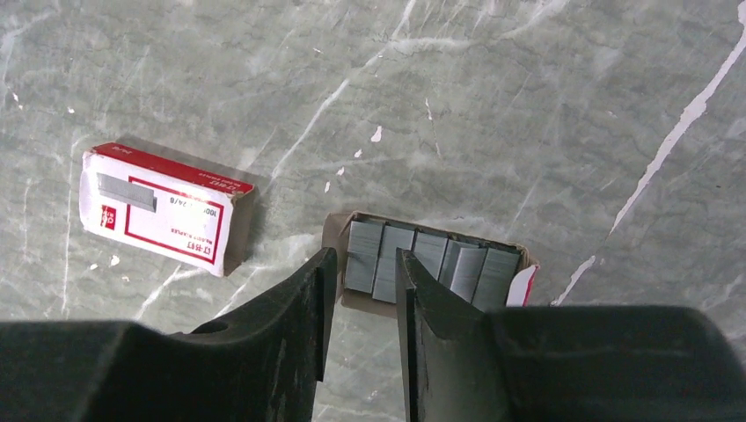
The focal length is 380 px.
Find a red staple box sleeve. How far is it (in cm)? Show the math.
Position in the image: (158, 207)
Edge pixels: (80, 182), (247, 234)
Size in the image = √((247 - 80)² + (234 - 182)²) = 175 px
Real size ≈ 7.1 cm
Distance from the camera = focal length × real size / size in the image = 380 × 7.1 / 175 = 15.4 cm
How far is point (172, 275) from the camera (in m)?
0.184
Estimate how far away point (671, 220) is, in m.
0.148
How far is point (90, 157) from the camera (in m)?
0.155
